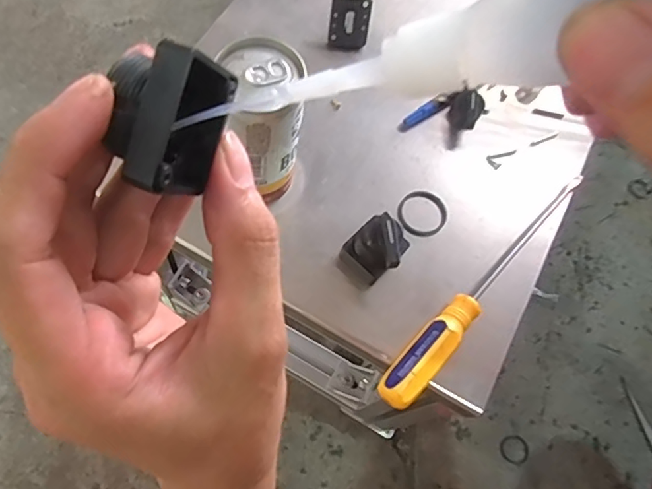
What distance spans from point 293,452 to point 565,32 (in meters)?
0.62

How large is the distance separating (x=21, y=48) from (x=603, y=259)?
40.17 inches

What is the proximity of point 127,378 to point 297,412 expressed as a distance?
0.56m

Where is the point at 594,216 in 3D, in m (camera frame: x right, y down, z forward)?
(0.412, -0.042, 0.856)

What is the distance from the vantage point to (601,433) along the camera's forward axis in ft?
2.35

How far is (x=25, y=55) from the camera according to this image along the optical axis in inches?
33.64

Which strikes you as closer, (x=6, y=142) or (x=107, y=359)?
(x=107, y=359)

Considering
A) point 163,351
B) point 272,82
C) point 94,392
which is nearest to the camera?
point 94,392

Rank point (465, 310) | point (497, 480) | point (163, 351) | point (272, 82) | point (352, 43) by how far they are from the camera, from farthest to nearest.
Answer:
point (497, 480) > point (352, 43) > point (465, 310) > point (272, 82) > point (163, 351)

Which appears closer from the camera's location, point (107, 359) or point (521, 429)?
point (107, 359)

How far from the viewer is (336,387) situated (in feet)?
1.75

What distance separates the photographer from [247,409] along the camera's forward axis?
0.15m

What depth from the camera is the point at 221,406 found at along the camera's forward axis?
5.76 inches

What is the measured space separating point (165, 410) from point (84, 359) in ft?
0.09

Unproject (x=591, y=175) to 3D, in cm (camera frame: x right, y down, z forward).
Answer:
(41.9, -10.9, 88.2)

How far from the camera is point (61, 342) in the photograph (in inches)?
4.54

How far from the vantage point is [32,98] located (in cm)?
81.9

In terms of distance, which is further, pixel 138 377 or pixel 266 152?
pixel 266 152

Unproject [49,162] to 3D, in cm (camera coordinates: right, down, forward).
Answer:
(-6.2, -1.8, 10.9)

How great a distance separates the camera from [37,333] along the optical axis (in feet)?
0.37

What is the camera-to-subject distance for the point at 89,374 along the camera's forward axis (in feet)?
0.39

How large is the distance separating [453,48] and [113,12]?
3.206 feet

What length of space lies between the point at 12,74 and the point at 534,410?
97.2cm
